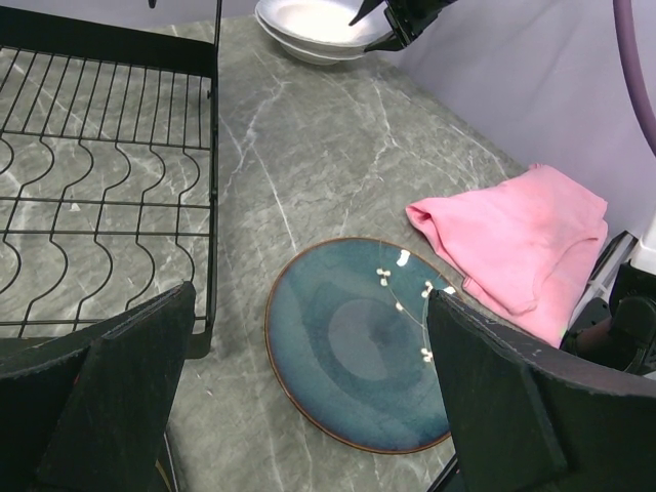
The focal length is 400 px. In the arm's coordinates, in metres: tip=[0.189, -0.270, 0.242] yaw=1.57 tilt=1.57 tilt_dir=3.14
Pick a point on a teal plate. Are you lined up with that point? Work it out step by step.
Teal plate: pixel (346, 335)
Where the gripper would land if it went straight down: (240, 443)
Error right in the picture ≈ 0.086 m
Error up in the picture ≈ 0.101 m
Picture right, in the arm's axes = (cos(yaw), sin(yaw)) = (cos(1.57), sin(1.57)) = (0.001, 1.000)
Picture up, in the arm's axes = (-sin(yaw), cos(yaw)) = (-1.000, 0.001)
Move = error right × picture right + error up × picture up = 0.086 × (0.001, 1.000) + 0.101 × (-1.000, 0.001) = (-0.101, 0.086) m
Goal = tip + move = (0.189, -0.270) + (-0.101, 0.086) = (0.088, -0.184) m
Distance to move = √((-0.101)² + 0.086²) = 0.133 m
Lined up (within 0.02 m)? 0.133 ≥ 0.02, so no
